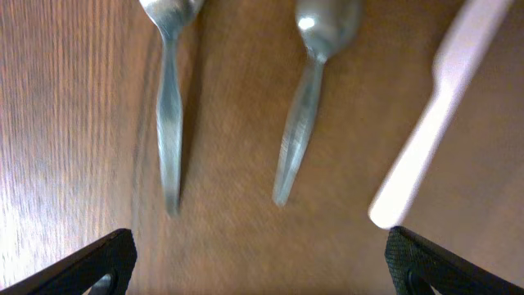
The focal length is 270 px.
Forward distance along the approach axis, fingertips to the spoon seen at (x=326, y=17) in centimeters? Approximately 8.1 cm.
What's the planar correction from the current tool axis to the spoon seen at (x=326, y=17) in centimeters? Move 3.4 cm right and 7.3 cm up to align with the spoon seen at (x=326, y=17).
